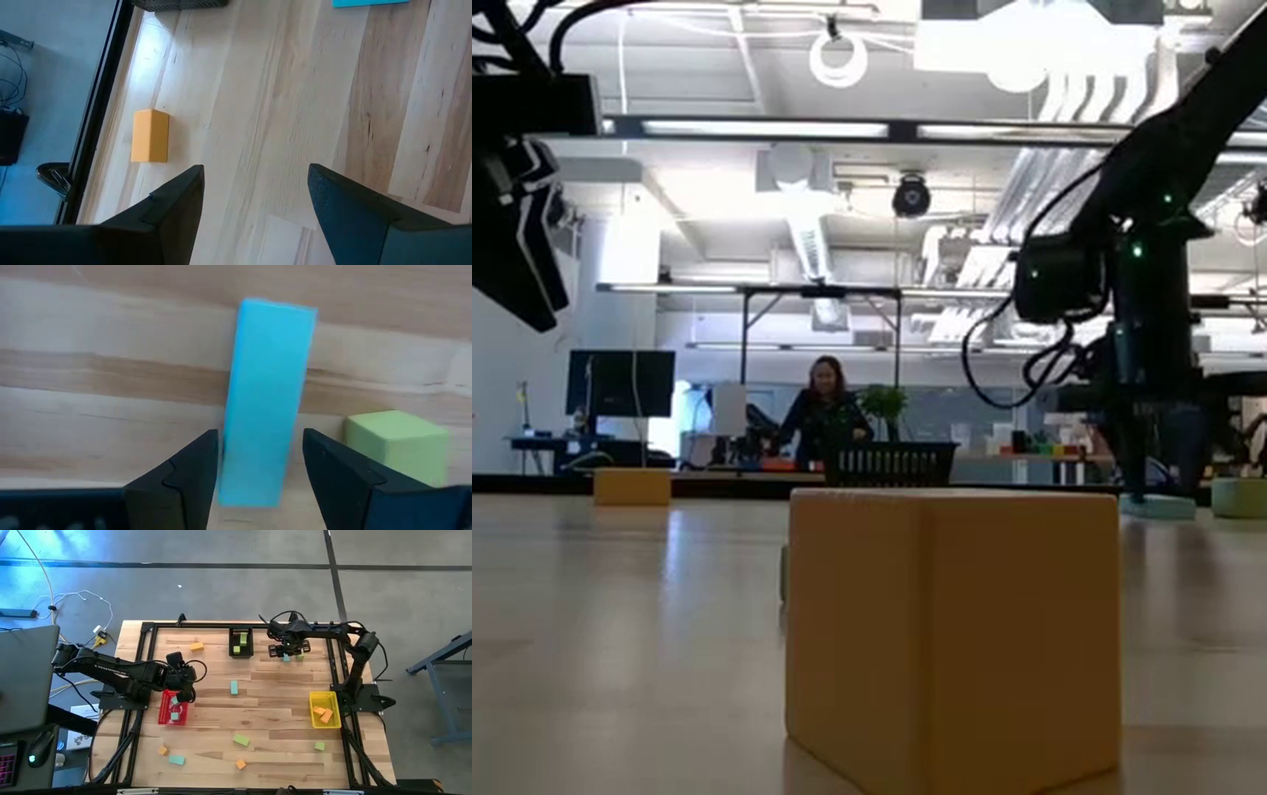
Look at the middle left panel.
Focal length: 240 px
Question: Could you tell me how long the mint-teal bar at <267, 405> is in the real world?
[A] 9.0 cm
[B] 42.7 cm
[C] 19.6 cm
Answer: [A]

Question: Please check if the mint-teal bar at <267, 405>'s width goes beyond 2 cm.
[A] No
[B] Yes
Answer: [B]

